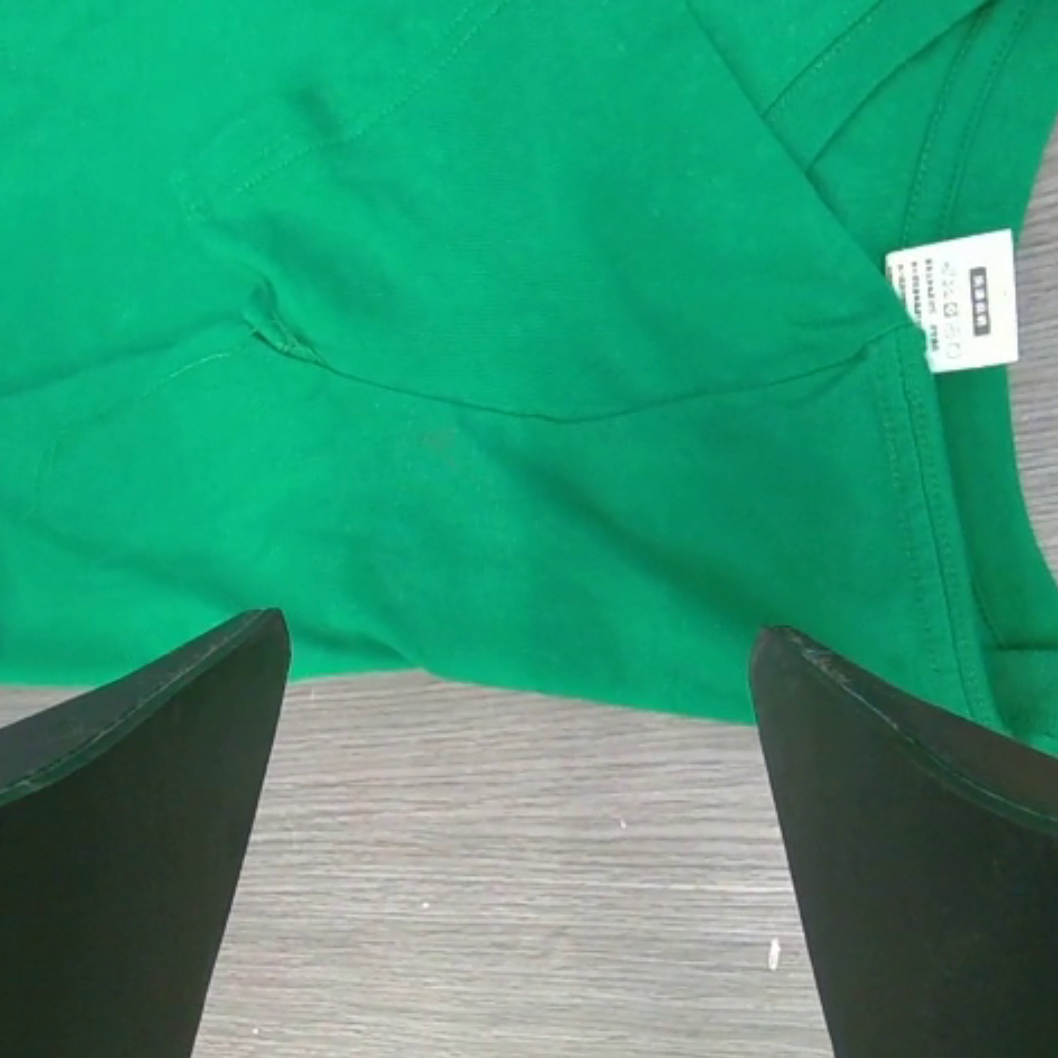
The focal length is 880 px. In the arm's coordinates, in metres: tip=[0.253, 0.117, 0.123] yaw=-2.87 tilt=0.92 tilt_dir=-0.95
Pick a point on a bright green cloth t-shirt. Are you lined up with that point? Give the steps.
Bright green cloth t-shirt: pixel (469, 335)
Spot straight below the gripper: (671, 593)
Error right in the picture ≈ -0.063 m
Error up in the picture ≈ 0.076 m
Picture right, in the arm's axes = (cos(yaw), sin(yaw)) = (cos(-2.87), sin(-2.87)) = (-0.963, -0.268)
Picture up, in the arm's axes = (-sin(yaw), cos(yaw)) = (0.268, -0.963)
Move = error right × picture right + error up × picture up = -0.063 × (-0.963, -0.268) + 0.076 × (0.268, -0.963) = (0.081, -0.056) m
Goal = tip + move = (0.253, 0.117) + (0.081, -0.056) = (0.334, 0.061) m
Length of the move = √(0.081² + (-0.056)²) = 0.098 m
Lined up (within 0.02 m)? 0.098 ≥ 0.02, so no
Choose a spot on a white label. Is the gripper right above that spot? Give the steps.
White label: pixel (958, 281)
Spot straight below the gripper: (671, 593)
Error right in the picture ≈ 0.071 m
Error up in the picture ≈ 0.080 m
Picture right, in the arm's axes = (cos(yaw), sin(yaw)) = (cos(-2.87), sin(-2.87)) = (-0.963, -0.268)
Picture up, in the arm's axes = (-sin(yaw), cos(yaw)) = (0.268, -0.963)
Move = error right × picture right + error up × picture up = 0.071 × (-0.963, -0.268) + 0.080 × (0.268, -0.963) = (-0.047, -0.096) m
Goal = tip + move = (0.253, 0.117) + (-0.047, -0.096) = (0.206, 0.021) m
Length of the move = √((-0.047)² + (-0.096)²) = 0.107 m
Lined up (within 0.02 m)? 0.107 ≥ 0.02, so no
